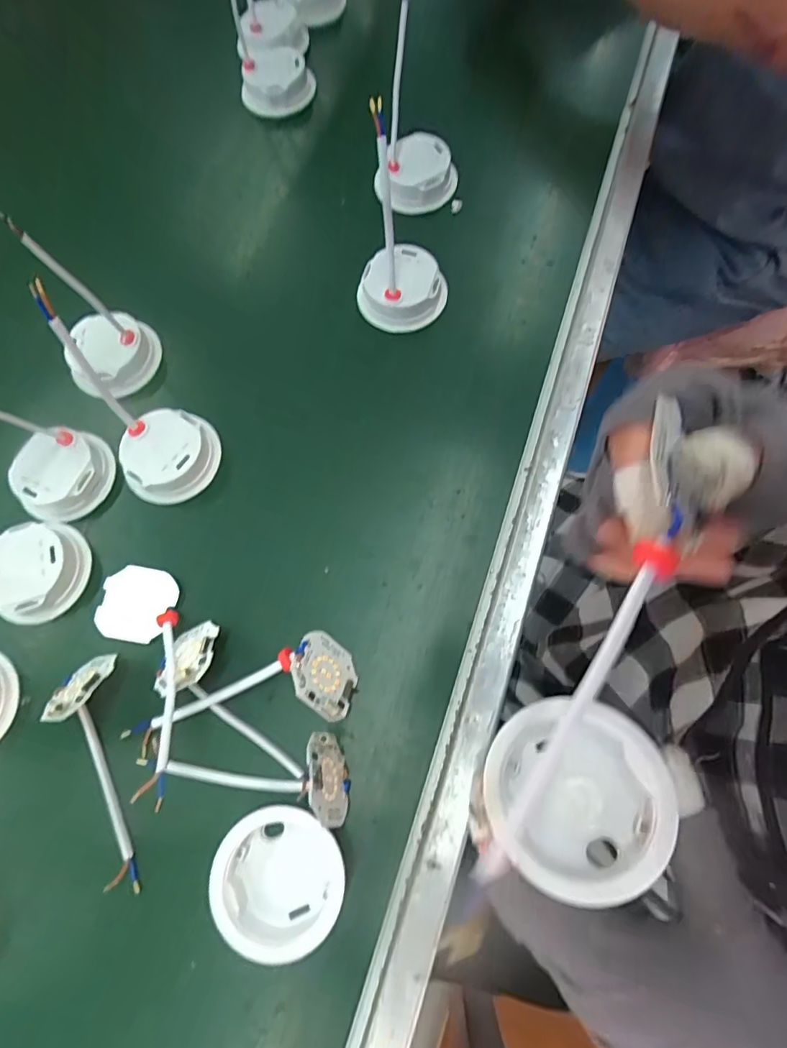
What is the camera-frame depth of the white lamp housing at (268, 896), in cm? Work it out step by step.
Edges: (276, 805), (276, 966)
Actual span across the view ≈ 9.1 cm
Span in the image = 966 − 805 = 161 px
Focal length ≈ 520 px
Distance from the camera = focal length × actual span / span in the image = 520 × 9.1 / 161 = 29.4 cm
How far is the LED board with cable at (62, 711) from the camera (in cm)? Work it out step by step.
Edges: (85, 662), (108, 891)
Actual span across the view ≈ 13.7 cm
Span in the image = √((108 − 85)² + (891 − 662)²) = 230 px
Distance from the camera = focal length × actual span / span in the image = 520 × 13.7 / 230 = 31.0 cm
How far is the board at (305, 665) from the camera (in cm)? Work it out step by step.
Edges: (175, 709), (350, 709)
Actual span across the view ≈ 10.5 cm
Span in the image = 350 − 175 = 175 px
Distance from the camera = focal length × actual span / span in the image = 520 × 10.5 / 175 = 31.2 cm
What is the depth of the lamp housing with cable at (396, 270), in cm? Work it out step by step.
Edges: (381, 98), (363, 319)
Actual span across the view ≈ 16.2 cm
Span in the image = √((381 − 363)² + (319 − 98)²) = 222 px
Distance from the camera = focal length × actual span / span in the image = 520 × 16.2 / 222 = 37.9 cm
